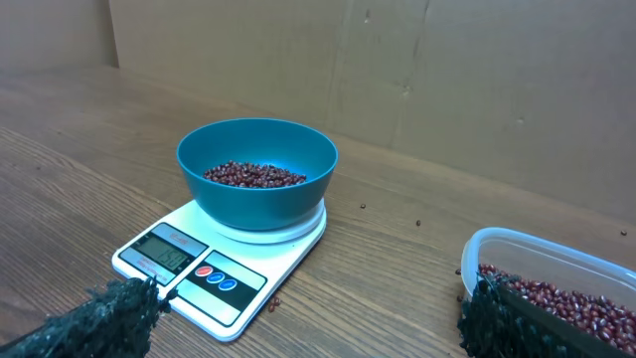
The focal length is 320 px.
What distance separates point (335, 326) from the camera?
A) 0.594 metres
B) 0.287 metres
B

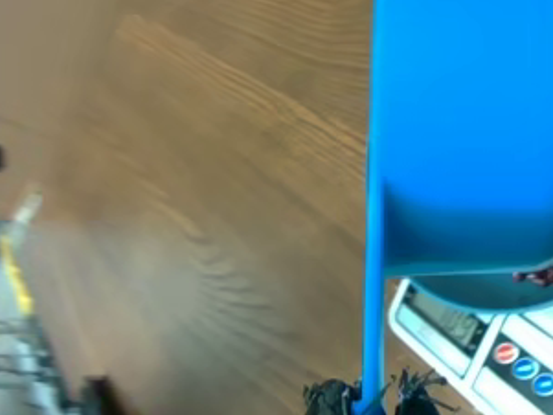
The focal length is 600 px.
What distance separates point (166, 4) from the camera?
A) 0.837 metres
B) 1.197 metres
C) 0.585 metres
D) 0.409 metres
A

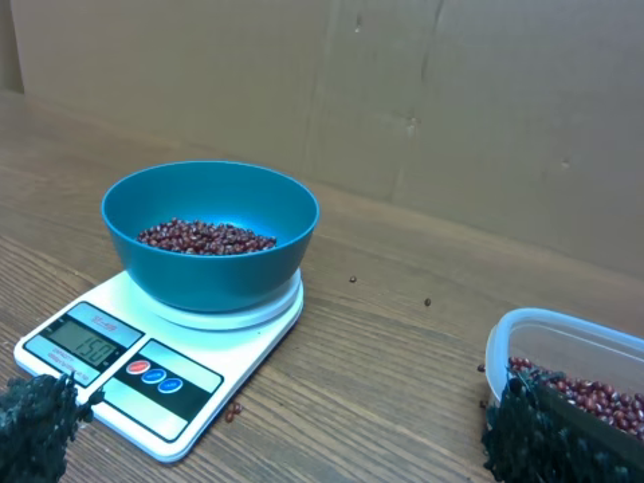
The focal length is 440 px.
What distance separates point (399, 200) from the camera?
A) 0.647 metres
B) 0.303 metres
A

